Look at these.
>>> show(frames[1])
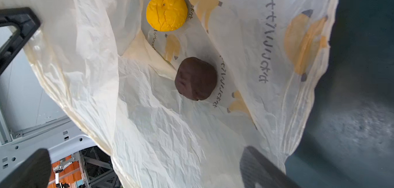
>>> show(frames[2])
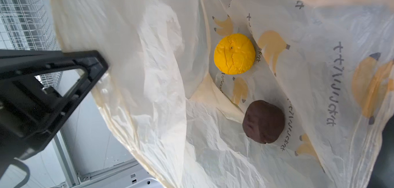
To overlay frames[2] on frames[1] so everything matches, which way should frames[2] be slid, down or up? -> Up.
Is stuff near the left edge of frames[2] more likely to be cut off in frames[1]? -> Yes.
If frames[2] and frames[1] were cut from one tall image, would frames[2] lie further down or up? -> Up.
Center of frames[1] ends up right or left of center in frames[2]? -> Right.
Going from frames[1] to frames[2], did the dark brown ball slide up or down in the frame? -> Down.
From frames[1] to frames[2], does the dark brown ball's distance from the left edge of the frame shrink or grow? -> Grow.
